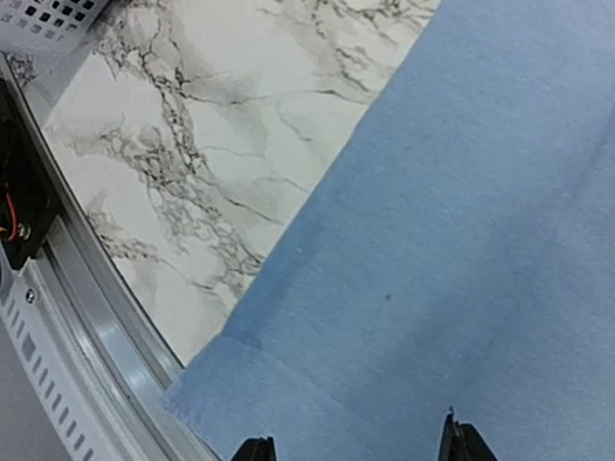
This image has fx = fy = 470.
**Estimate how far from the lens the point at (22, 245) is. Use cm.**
The point at (22, 245) appears at a camera distance of 29.7 centimetres.

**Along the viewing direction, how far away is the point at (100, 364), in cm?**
From where the picture was taken, the point at (100, 364) is about 25.9 centimetres away.

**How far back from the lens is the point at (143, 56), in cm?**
Relative to the camera, the point at (143, 56) sits at a depth of 27.7 centimetres.

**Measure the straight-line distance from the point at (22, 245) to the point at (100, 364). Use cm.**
The vector from the point at (22, 245) to the point at (100, 364) has a length of 11.2 centimetres.

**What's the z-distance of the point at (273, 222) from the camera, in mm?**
The range from the camera to the point at (273, 222) is 214 millimetres.

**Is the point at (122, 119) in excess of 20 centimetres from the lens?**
Yes.

